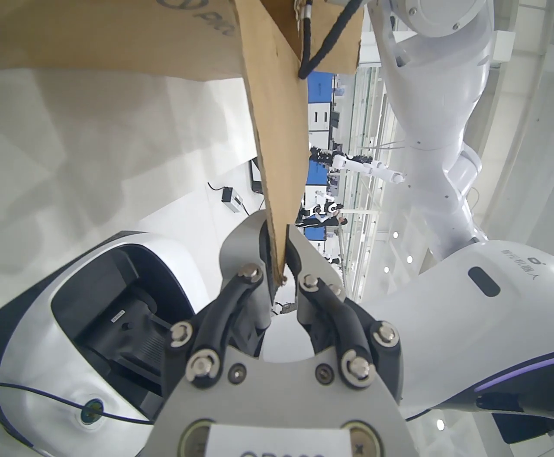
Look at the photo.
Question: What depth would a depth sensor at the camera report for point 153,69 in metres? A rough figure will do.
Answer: It's 0.20 m away.

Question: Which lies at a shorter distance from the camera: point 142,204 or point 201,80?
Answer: Point 142,204, by the look of it.

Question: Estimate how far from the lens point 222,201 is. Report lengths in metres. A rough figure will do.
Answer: Around 1.67 m.

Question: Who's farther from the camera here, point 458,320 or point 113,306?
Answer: That's point 113,306.

